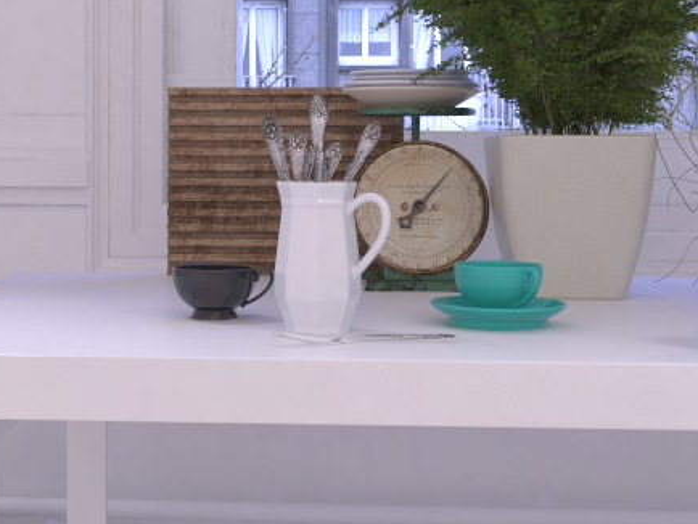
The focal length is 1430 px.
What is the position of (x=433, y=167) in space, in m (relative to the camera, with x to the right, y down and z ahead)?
(0.10, -0.11, 1.65)

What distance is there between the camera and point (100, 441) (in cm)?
178

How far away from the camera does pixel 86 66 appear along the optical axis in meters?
2.07

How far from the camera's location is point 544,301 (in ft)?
4.41

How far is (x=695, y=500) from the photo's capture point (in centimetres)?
214

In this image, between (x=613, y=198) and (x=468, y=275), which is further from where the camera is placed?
(x=613, y=198)

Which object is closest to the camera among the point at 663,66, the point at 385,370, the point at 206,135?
the point at 385,370

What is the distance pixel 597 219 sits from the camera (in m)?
1.52

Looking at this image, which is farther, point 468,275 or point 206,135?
point 206,135

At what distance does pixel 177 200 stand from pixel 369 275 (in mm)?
257

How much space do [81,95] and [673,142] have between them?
2.86 ft

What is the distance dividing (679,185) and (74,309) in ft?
3.52

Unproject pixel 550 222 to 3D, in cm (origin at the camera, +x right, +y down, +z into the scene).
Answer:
(21, -4, 152)

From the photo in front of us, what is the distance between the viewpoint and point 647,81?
1.55 metres

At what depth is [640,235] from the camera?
153cm

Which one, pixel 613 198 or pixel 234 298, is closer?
pixel 234 298

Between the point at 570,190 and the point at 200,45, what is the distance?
786mm

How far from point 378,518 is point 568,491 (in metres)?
0.29

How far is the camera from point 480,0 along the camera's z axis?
1.49 metres

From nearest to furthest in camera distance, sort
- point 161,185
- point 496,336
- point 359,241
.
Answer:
point 496,336 < point 359,241 < point 161,185

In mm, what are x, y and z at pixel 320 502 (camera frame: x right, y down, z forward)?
(-44, 351, 2129)

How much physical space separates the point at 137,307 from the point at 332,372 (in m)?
0.38

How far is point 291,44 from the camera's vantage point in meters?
5.39
